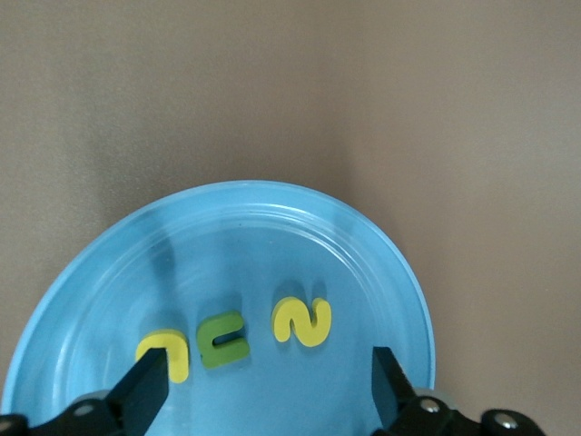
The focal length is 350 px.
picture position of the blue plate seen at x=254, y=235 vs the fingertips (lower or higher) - higher
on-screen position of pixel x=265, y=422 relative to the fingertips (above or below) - below
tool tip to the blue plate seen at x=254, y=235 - 58 millimeters
